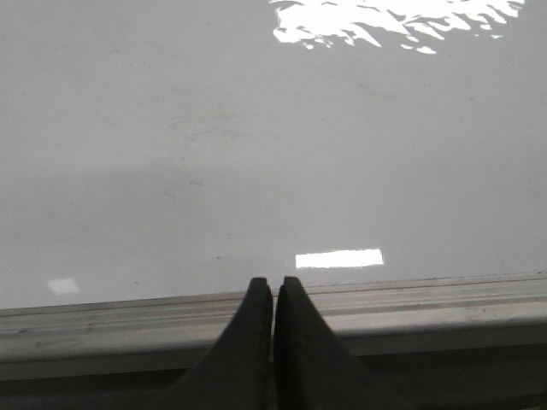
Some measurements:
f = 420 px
Q1. how far away is pixel 484,145 from pixel 321,341
Use cm. Number only.
A1. 13.5

Q2. How far back from the lens is pixel 371,38? Use cm. Number only.
A2. 18.4

Q3. between pixel 159,69 and pixel 321,341 which is further from camera
A3. pixel 159,69

Q4. Range to pixel 4,252? Use cm. Number only.
A4. 17.5

Q5. Distance between pixel 79,335 and pixel 26,171 please
Use cm. Number only.
A5. 7.2

Q6. the depth at pixel 484,145? Use cm. Number only.
A6. 18.0

